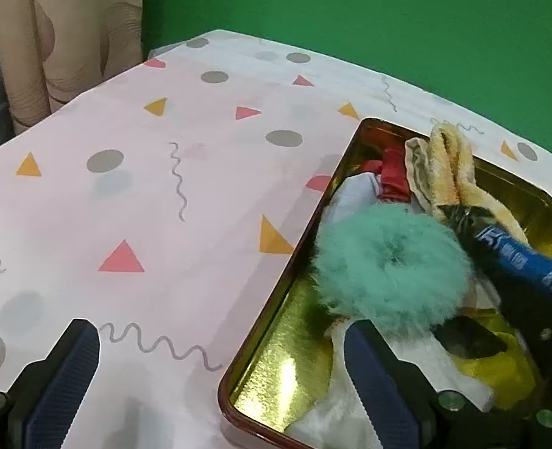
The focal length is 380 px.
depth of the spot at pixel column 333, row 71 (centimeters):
44
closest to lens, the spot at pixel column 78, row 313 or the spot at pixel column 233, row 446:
spot at pixel column 233, row 446
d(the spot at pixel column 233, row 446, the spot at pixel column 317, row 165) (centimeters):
22
